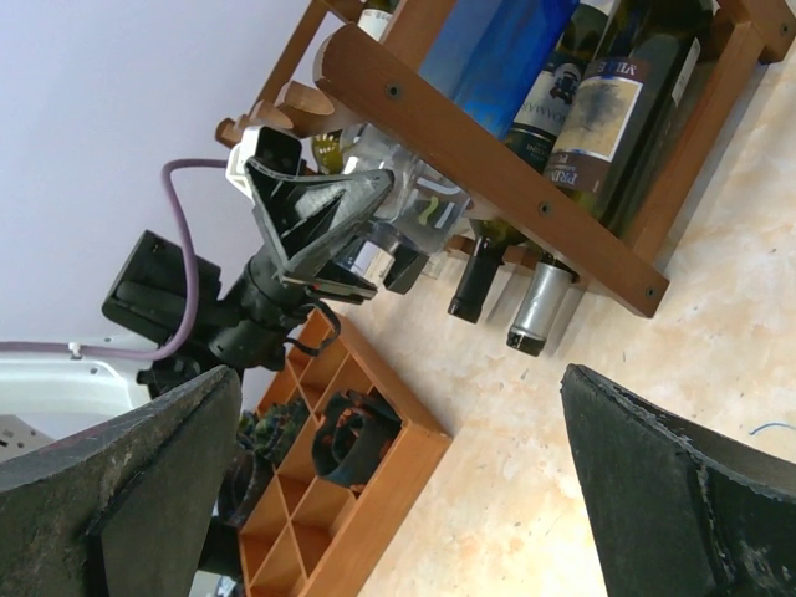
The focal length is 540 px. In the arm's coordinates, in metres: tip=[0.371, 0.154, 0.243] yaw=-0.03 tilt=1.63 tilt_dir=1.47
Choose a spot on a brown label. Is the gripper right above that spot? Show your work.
Brown label: pixel (611, 87)
Going straight down, the gripper lands at: (759, 568)
Error right in the picture ≈ 0.067 m (as if seen from straight overhead; perspective puts the point's pixel left of the landing spot)
Error up in the picture ≈ 0.285 m
Picture right, in the arm's axes = (cos(yaw), sin(yaw)) = (cos(-0.03), sin(-0.03)) = (1.000, -0.030)
Picture up, in the arm's axes = (-sin(yaw), cos(yaw)) = (0.030, 1.000)
Move = error right · picture right + error up · picture up = 0.067 · (1.000, -0.030) + 0.285 · (0.030, 1.000) = (0.076, 0.283) m
New position = tip + move = (0.371, 0.154) + (0.076, 0.283) = (0.447, 0.437) m
Distance to move = √(0.076² + 0.283²) = 0.293 m
Lined up (within 0.02 m)? 0.293 ≥ 0.02, so no
